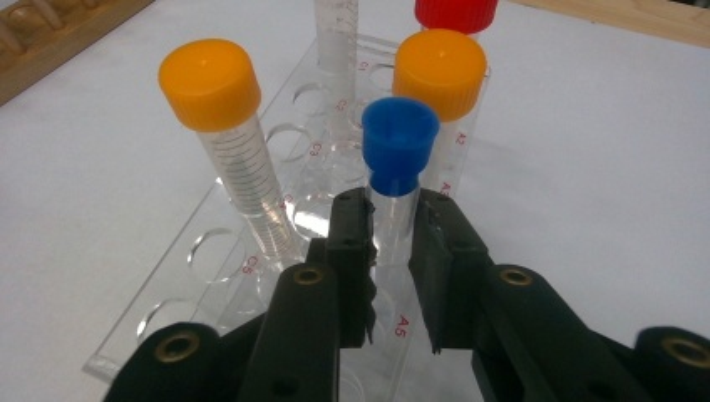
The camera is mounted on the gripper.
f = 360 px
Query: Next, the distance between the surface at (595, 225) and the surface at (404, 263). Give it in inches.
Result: 6.1 in
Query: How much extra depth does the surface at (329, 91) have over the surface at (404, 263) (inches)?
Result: 2.4 in
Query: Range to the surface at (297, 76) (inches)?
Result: 6.1 in
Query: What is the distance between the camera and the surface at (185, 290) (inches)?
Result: 4.0 in
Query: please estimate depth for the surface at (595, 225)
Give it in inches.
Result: 7.6 in
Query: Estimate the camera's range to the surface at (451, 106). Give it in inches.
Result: 3.2 in
